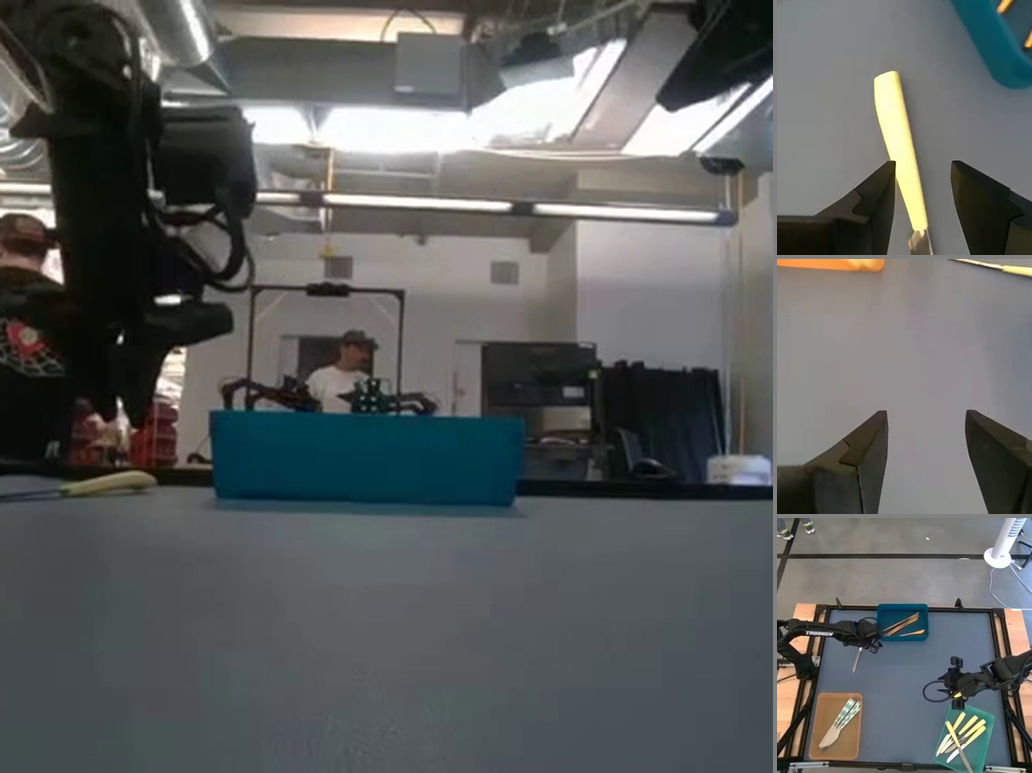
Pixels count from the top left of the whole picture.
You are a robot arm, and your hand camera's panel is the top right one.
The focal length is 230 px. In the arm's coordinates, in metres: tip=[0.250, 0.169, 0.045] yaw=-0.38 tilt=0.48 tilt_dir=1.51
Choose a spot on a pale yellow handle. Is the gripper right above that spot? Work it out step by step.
Pale yellow handle: pixel (898, 134)
Where the gripper would land: (929, 163)
Gap right in the image: about -0.024 m
Gap up in the image: about 0.024 m
Image right, in the arm's axes = (cos(yaw), sin(yaw)) = (cos(-0.38), sin(-0.38)) = (0.929, -0.371)
Image up, in the arm's axes = (-sin(yaw), cos(yaw)) = (0.371, 0.929)
Move = gap right * image right + gap up * image up = -0.024 * (0.929, -0.371) + 0.024 * (0.371, 0.929) = (-0.013, 0.031) m
Target = tip + move = (0.250, 0.169) + (-0.013, 0.031) = (0.237, 0.200) m
Distance to move = sqrt((-0.013)^2 + 0.031^2) = 0.034 m
Lined up (within 0.02 m)? 0.034 >= 0.02, so no
